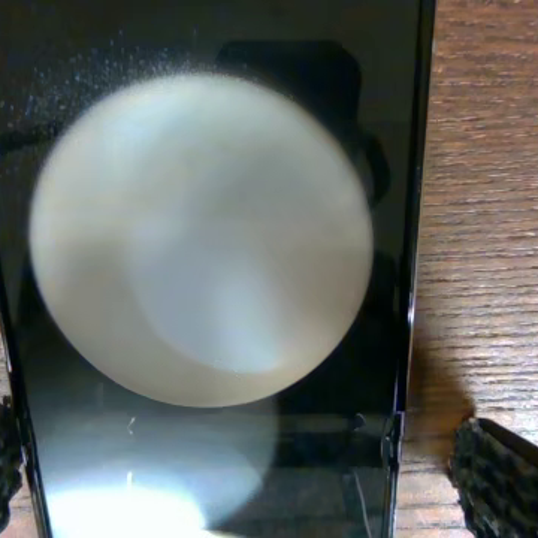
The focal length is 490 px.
to point at the phone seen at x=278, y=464 how must the gripper move in left right and up down
[mm] Answer in a sentence. The offset is 7 millimeters to the right and 6 millimeters down.
